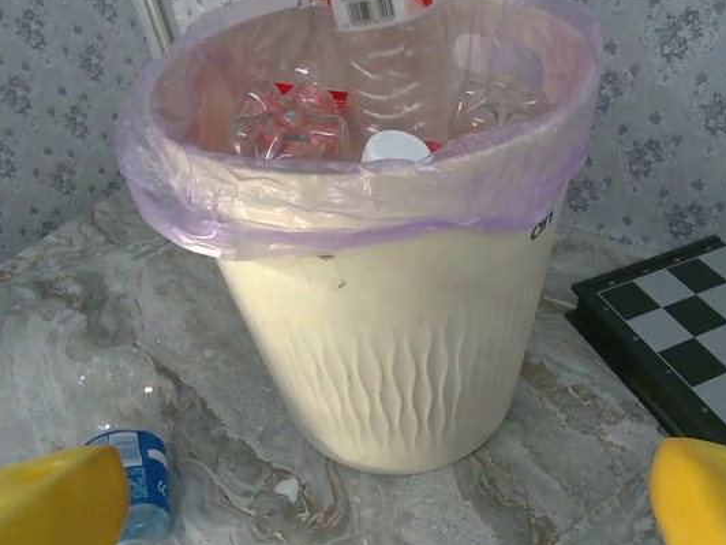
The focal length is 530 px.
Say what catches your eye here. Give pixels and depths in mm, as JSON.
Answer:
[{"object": "lined bin", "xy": [355, 197], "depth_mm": 218}]

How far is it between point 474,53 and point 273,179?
0.817 ft

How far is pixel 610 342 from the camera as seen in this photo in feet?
1.566

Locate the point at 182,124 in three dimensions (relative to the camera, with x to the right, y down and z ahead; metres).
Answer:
(-0.102, -0.084, 0.304)

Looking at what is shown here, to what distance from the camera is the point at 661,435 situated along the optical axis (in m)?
0.432

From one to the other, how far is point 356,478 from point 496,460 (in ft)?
0.377

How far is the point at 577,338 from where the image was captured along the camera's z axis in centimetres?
51.5

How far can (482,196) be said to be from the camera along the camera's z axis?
0.227 metres

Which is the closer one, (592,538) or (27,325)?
(592,538)

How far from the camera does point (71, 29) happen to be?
0.742 m

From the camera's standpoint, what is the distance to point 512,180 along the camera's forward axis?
231 millimetres

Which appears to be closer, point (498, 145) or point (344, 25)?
point (498, 145)

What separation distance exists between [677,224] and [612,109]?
15.4 cm

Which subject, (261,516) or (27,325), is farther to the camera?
(27,325)

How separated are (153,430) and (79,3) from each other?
0.606 metres

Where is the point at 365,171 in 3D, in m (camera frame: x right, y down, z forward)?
(0.001, -0.041, 0.217)

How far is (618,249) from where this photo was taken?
2.012ft

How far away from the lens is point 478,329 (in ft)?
1.020
